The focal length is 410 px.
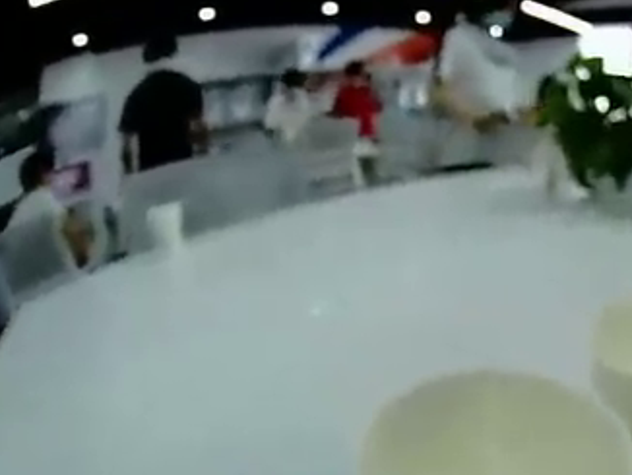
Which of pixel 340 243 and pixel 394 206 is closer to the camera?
pixel 340 243

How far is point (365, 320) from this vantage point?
350mm

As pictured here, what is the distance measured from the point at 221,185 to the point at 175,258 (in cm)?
26.8

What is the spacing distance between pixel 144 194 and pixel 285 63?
4538 millimetres

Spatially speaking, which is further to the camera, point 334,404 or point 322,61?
point 322,61

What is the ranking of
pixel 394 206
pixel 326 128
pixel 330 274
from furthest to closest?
pixel 326 128
pixel 394 206
pixel 330 274

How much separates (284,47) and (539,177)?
457.0 centimetres

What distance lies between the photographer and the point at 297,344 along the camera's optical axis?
0.332 metres

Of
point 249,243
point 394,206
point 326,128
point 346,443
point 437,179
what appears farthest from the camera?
point 326,128

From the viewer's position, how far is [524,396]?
0.098 metres

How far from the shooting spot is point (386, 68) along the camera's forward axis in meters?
5.330

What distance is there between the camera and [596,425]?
0.079 m

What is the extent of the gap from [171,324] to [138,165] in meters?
1.943

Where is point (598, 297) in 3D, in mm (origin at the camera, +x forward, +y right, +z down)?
(306, 252, 50)

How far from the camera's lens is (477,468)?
0.315 feet

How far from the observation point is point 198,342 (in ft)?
1.228

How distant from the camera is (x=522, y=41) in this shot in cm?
527.6

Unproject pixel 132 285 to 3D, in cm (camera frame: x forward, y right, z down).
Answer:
(62.0, -30.4, 6.0)

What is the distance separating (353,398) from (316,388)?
0.029 metres

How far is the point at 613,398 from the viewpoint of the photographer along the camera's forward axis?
0.328 feet

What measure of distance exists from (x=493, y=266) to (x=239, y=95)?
479.0 centimetres

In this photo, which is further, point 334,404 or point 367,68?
point 367,68

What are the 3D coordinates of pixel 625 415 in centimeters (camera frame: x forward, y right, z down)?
(9.5, 9.6, 5.7)
